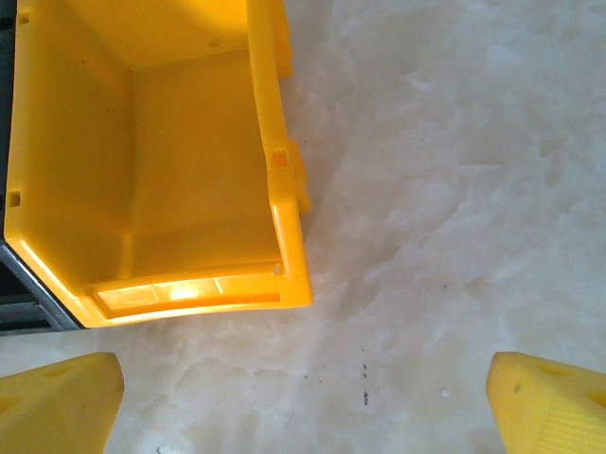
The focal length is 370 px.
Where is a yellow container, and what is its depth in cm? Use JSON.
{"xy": [156, 194], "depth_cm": 23.0}
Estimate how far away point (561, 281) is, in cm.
19.4
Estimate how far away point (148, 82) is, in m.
0.245
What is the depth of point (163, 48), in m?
0.234
